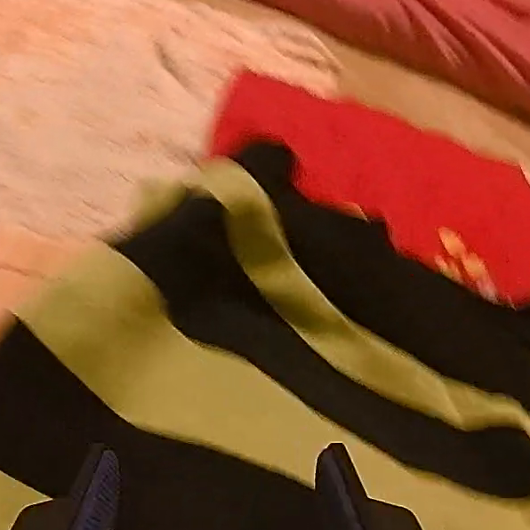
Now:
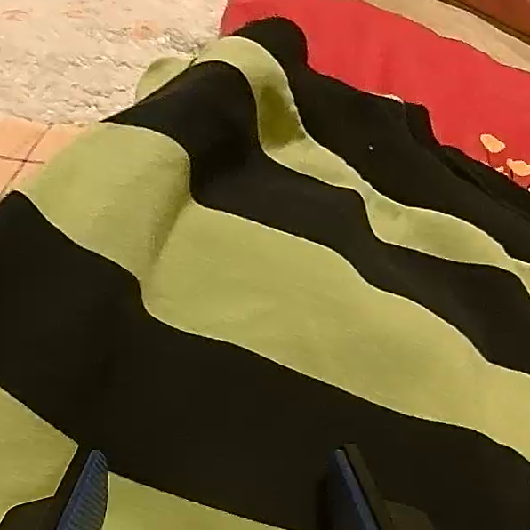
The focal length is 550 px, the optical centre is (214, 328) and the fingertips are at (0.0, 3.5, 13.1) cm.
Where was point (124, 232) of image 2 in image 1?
[112, 360]
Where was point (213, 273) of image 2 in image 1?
[188, 397]
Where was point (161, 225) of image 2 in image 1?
[144, 354]
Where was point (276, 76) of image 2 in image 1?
[255, 199]
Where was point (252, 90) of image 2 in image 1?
[229, 220]
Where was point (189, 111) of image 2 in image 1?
[173, 245]
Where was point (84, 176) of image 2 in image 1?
[79, 305]
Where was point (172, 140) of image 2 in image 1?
[154, 275]
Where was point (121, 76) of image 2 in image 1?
[120, 191]
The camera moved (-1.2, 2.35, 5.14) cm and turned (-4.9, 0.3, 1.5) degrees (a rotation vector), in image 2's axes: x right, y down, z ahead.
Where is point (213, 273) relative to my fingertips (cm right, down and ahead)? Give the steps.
Match in image 1: (188, 397)
Lens distortion: small
With the camera's turn undone = (188, 397) rotated by (4.9, -0.3, -1.5) degrees = (186, 350)
Parallax in y = 350 − 273 = 77 px
Pixels from centre = 350 − 328 = 22 px
Depth = (focal length × move down − pixels from centre × move ahead) / parallax = (550 × 2.35 − 22 × 5.14) / 77 = (1292.5 − 113.08) / 77 = 1179.42 / 77 = 15.3 cm
Right of the camera = (x − centre x) × depth / focal length = (213 − 214) × 15.3 / 550 = 0.0 cm
Down from the camera = (y − centre y) × depth / focal length = (273 − 328) × 15.3 / 550 = -1.5 cm
From the fingertips = (right, down, depth) − fingertips = (0.0, -1.5, 15.3) − (0.0, 3.5, 13.1) = (0.0, -5.0, 2.2) cm
Between the fingers? no
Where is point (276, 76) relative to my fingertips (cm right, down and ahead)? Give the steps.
Match in image 1: (255, 199)
Lens distortion: too large to triangulate
Depth ≈ 17.8 cm
Right of the camera ≈ 2.2 cm
Down from the camera ≈ -8.9 cm
From the fingertips = (right, down, depth) − fingertips = (2.2, -8.9, 17.8) − (0.0, 3.5, 13.1) = (2.2, -12.4, 4.7) cm
Between the fingers? no
